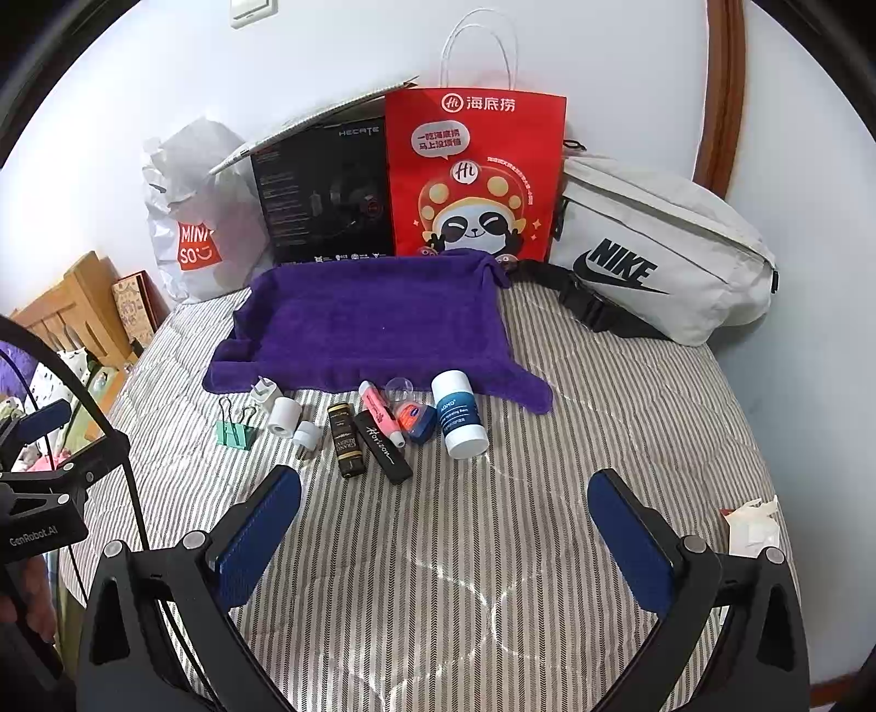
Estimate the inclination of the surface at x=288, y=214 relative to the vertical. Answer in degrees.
0°
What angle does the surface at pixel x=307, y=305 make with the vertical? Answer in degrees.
88°
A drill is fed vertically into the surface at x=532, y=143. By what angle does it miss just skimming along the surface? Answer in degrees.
3°
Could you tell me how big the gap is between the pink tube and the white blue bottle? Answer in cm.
3.3 centimetres
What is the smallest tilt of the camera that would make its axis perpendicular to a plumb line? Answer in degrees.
44°
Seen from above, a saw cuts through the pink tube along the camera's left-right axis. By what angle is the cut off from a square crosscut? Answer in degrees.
29°
